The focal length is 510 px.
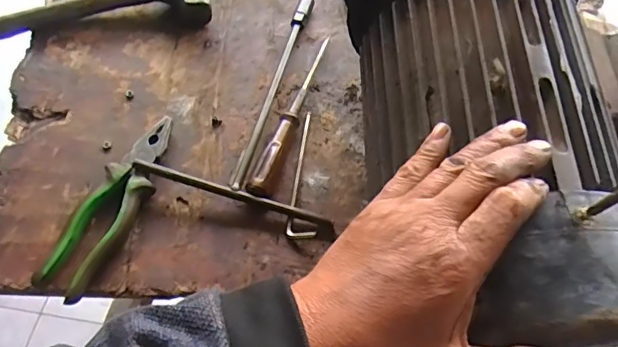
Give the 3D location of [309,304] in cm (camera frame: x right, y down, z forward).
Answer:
(0.0, 6.9, 26.7)

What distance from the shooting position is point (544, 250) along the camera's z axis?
0.925 feet

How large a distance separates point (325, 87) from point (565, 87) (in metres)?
0.288

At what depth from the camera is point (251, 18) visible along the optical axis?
0.628 metres

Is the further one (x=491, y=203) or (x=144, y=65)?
(x=144, y=65)

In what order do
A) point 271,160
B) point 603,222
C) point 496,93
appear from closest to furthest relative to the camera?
point 603,222 → point 496,93 → point 271,160

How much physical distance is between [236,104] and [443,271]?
1.187 ft

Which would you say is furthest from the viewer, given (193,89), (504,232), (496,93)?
(193,89)

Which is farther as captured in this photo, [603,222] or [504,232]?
[603,222]

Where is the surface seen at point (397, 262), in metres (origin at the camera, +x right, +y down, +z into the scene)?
(0.046, 0.046, 0.262)

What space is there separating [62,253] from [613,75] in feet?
1.584

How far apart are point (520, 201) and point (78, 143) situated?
429 millimetres

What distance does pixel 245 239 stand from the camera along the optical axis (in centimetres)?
47.7

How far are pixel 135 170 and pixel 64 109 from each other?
132 millimetres

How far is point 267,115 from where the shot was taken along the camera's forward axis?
54.3 centimetres

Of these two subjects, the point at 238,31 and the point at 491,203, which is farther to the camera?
the point at 238,31

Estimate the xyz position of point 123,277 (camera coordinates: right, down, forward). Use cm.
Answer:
(-16.5, 9.3, 45.0)

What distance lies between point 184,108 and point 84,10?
175 mm

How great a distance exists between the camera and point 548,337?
0.862ft

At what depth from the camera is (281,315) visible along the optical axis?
0.263 meters

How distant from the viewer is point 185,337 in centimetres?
24.8

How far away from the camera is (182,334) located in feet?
0.823

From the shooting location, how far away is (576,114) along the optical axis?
0.334 meters
